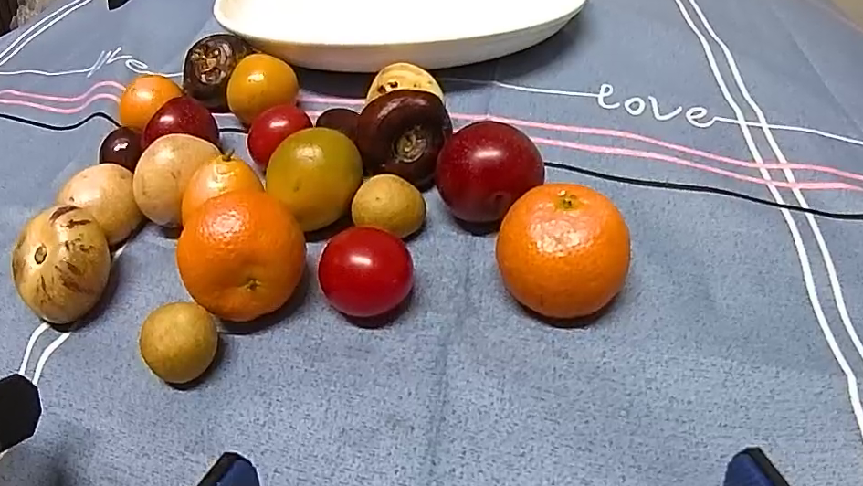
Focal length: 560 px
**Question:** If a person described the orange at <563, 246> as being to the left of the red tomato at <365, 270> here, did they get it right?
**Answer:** no

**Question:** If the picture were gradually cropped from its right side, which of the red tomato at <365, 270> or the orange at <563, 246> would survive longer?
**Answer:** the red tomato

